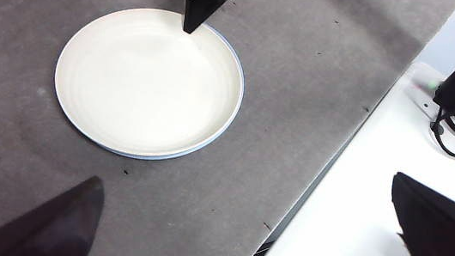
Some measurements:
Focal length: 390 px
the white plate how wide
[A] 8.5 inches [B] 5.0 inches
[A] 8.5 inches
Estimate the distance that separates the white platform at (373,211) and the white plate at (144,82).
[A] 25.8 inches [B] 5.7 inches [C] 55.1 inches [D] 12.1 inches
[D] 12.1 inches
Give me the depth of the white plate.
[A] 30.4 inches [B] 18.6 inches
[B] 18.6 inches
